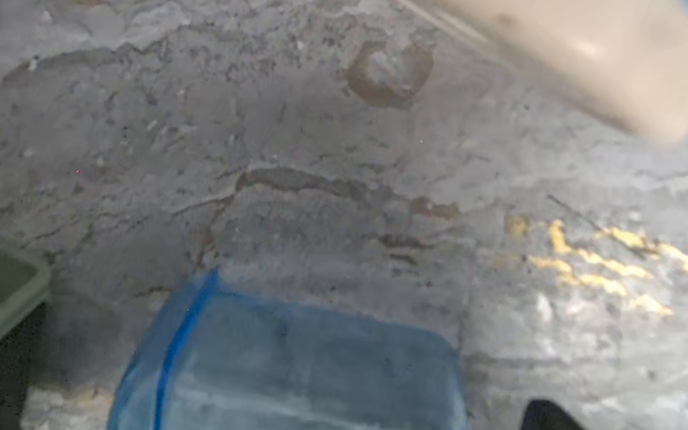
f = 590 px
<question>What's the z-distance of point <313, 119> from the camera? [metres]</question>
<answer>0.104 metres</answer>
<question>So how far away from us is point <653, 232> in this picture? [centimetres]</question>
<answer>10.9 centimetres</answer>
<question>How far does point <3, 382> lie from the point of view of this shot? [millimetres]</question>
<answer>103 millimetres</answer>
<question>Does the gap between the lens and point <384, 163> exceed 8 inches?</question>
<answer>no</answer>
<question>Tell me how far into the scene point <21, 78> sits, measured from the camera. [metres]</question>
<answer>0.104 metres</answer>
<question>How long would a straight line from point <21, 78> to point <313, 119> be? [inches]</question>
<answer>2.2 inches</answer>
